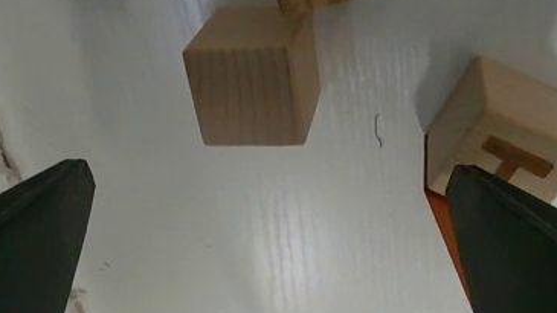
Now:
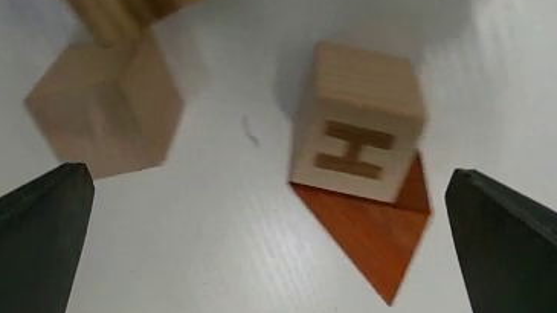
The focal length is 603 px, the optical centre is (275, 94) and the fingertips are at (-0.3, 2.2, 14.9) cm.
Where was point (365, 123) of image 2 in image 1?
[527, 145]
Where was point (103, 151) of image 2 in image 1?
[246, 120]
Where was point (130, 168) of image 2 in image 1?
[269, 142]
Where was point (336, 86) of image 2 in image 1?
[505, 103]
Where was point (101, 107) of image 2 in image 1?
[262, 75]
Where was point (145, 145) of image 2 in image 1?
[293, 122]
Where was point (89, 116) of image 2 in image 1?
[243, 81]
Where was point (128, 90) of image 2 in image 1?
[292, 62]
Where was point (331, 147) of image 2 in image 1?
[485, 162]
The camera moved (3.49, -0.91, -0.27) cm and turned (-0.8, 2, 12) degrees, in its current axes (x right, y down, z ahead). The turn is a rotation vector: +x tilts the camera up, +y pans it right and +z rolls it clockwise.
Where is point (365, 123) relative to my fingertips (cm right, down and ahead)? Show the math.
In image 1: (527, 145)
Lens distortion: small
With the camera's turn undone = (527, 145) rotated by (0.8, -2, -12) degrees = (507, 85)
Disparity in x = 507 - 365 = 142 px
Pixels from centre = 507 - 275 = 232 px
Depth = (focal length * move right - pixels from centre * move ahead) / disparity = (603 * 3.49 - 232 * (-0.27)) / 142 = (2104.47 - (-62.64)) / 142 = 2167.11 / 142 = 15.3 cm
Right of the camera = (x - centre x) * depth / focal length = (365 - 275) * 15.3 / 603 = 2.3 cm
Down from the camera = (y - centre y) * depth / focal length = (123 - 94) * 15.3 / 603 = 0.7 cm
From the fingertips = (right, down, depth) - fingertips = (2.3, 0.7, 15.3) - (-0.3, 2.2, 14.9) = (2.6, -1.5, 0.4) cm
Between the fingers? maybe
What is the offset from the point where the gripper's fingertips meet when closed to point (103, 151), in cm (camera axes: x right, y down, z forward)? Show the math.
In image 1: (246, 120)
Lens distortion: small
With the camera's turn undone = (246, 120) rotated by (0.8, -2, -12) degrees = (230, 119)
Disparity in x = 230 - 103 = 127 px
Pixels from centre = 230 - 275 = -45 px
Depth = (focal length * move right - pixels from centre * move ahead) / disparity = (603 * 3.49 - (-45) * (-0.27)) / 127 = (2104.47 - 12.15) / 127 = 2092.32 / 127 = 16.5 cm
Right of the camera = (x - centre x) * depth / focal length = (103 - 275) * 16.5 / 603 = -4.7 cm
Down from the camera = (y - centre y) * depth / focal length = (151 - 94) * 16.5 / 603 = 1.6 cm
From the fingertips = (right, down, depth) - fingertips = (-4.7, 1.6, 16.5) - (-0.3, 2.2, 14.9) = (-4.4, -0.6, 1.6) cm
Between the fingers? no
